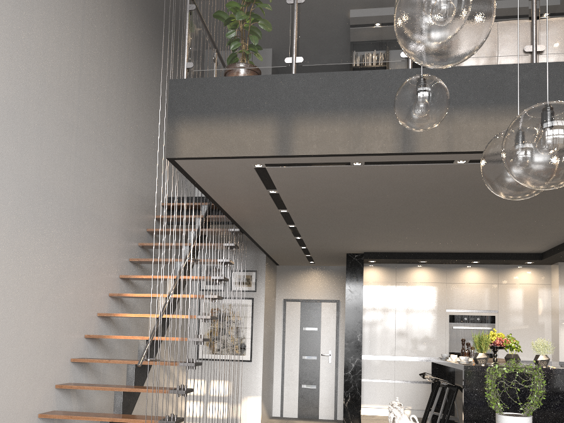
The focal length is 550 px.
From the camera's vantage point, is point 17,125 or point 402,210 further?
point 402,210

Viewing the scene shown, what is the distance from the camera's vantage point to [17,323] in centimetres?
415

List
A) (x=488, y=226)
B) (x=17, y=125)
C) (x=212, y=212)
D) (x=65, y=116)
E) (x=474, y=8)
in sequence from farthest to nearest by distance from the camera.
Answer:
(x=212, y=212)
(x=488, y=226)
(x=65, y=116)
(x=17, y=125)
(x=474, y=8)

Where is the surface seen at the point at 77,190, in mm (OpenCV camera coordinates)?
(-1905, -189, 5202)

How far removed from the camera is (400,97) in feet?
6.37

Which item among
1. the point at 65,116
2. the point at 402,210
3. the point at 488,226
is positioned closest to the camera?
the point at 65,116

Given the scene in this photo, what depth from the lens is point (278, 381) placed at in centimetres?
928

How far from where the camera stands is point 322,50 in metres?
4.27

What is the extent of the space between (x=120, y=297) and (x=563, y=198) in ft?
14.5

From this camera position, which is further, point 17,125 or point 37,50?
point 37,50

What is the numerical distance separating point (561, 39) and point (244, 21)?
223 centimetres

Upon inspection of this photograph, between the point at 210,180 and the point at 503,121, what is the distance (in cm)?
227

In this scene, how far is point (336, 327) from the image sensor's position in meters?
9.35

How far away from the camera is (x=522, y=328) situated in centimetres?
797

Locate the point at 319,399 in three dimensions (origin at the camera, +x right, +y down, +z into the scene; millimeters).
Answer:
(642, 3207, 9094)

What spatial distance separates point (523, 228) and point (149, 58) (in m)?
4.88

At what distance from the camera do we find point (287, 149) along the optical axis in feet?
13.3

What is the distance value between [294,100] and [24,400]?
3105 mm

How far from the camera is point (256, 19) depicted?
4.40 m

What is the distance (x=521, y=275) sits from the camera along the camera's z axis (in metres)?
8.16

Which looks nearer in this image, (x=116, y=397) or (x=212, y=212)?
(x=116, y=397)

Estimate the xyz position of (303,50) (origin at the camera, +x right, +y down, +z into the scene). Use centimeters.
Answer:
(15, -116, 429)

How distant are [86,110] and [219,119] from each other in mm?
1935
